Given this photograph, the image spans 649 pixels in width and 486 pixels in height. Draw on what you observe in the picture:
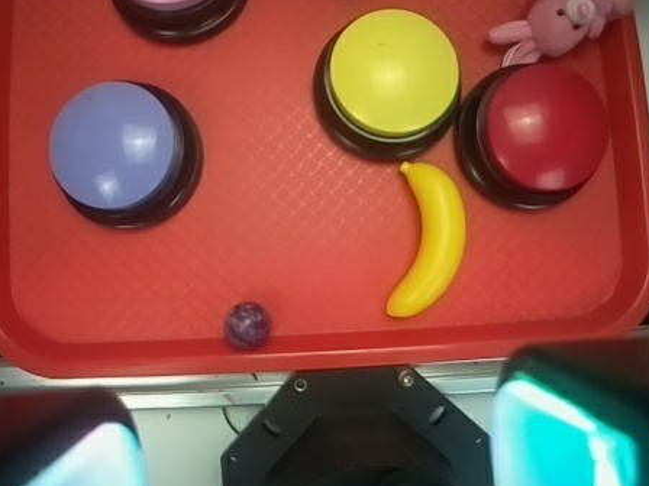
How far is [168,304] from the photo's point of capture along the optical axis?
0.899ft

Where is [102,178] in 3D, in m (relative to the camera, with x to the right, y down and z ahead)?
(-0.115, -0.033, 0.244)

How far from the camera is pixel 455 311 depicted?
10.95 inches

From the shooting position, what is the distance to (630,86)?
27.7 cm

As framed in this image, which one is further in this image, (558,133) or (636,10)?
(636,10)

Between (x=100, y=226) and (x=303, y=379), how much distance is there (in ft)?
0.483

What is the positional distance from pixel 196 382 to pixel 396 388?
0.371ft

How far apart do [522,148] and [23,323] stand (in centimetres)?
29.8

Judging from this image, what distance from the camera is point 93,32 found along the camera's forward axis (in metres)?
0.283

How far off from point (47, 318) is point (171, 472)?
0.116 m

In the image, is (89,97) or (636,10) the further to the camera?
(636,10)

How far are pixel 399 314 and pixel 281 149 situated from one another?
0.384 ft

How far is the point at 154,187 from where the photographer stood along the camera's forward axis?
24.7cm

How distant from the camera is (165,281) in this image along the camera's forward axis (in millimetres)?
275

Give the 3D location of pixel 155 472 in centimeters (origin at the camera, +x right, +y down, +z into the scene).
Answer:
(-9.9, 13.4, 27.2)

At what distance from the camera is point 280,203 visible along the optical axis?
279 millimetres

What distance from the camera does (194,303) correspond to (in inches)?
10.81

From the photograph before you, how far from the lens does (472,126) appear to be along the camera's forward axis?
26.1 cm

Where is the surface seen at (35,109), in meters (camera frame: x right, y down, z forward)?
(-0.175, -0.081, 0.280)

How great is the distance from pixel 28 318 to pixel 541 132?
0.307 metres
